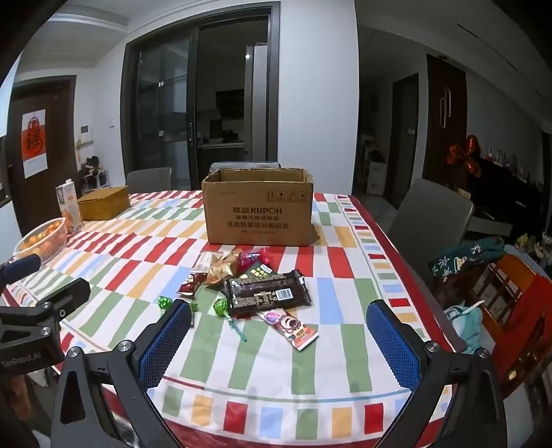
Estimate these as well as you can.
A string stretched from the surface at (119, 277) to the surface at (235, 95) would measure 11.8 ft.
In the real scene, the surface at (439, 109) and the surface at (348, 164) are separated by 5.5 ft, point to point.
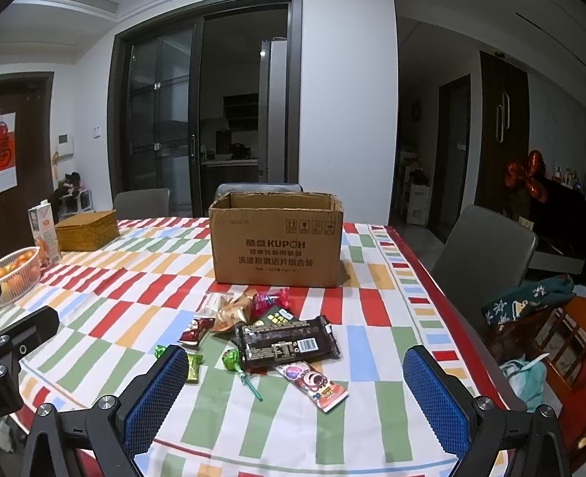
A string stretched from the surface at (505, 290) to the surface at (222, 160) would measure 12.1 ft.
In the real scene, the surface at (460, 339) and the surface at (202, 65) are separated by 6.9 ft, point to point.
